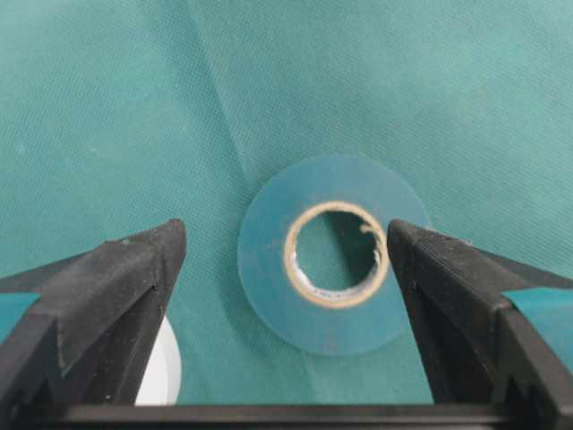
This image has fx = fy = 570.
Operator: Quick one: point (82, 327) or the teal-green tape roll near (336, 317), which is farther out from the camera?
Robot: The teal-green tape roll near (336, 317), by depth.
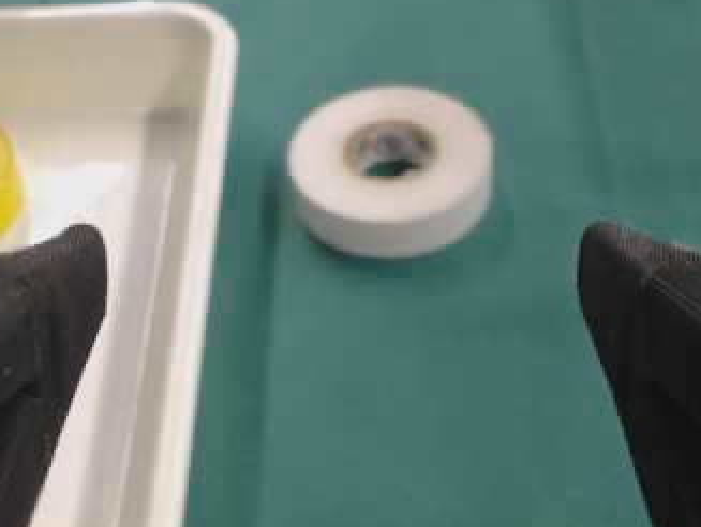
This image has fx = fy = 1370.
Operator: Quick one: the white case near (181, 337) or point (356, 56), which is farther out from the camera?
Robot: Point (356, 56), by depth.
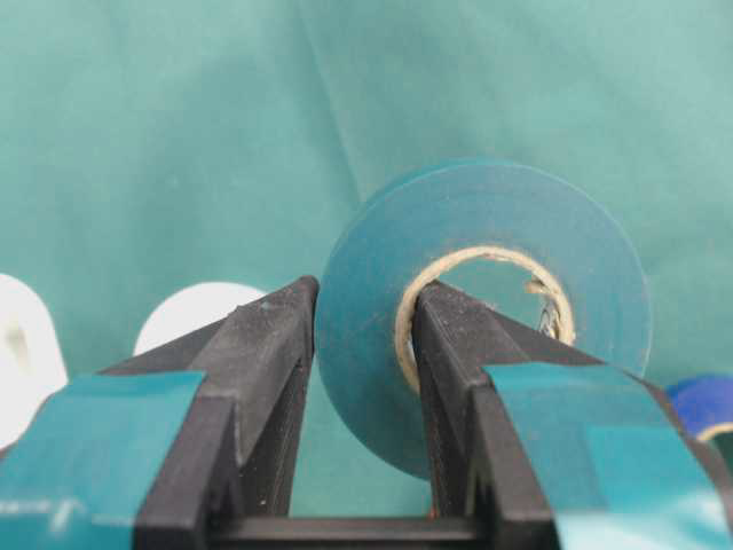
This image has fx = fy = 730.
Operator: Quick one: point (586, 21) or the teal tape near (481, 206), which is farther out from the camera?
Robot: Point (586, 21), by depth.
